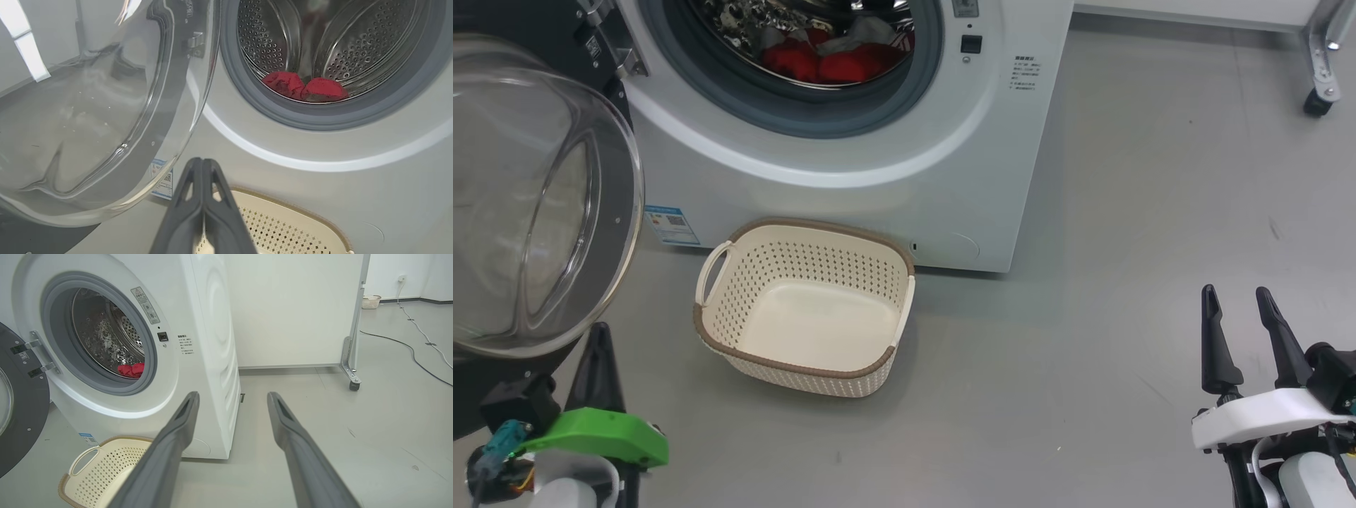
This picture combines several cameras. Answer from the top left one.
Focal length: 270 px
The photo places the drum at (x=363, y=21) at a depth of sixty-four centimetres.
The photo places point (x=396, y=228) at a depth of fifty-three centimetres.
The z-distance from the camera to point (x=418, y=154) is forty-five centimetres.
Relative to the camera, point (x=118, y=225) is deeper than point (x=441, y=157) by thirteen centimetres.
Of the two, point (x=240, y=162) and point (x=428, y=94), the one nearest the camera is point (x=428, y=94).
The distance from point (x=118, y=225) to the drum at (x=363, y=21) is seventy-two centimetres.
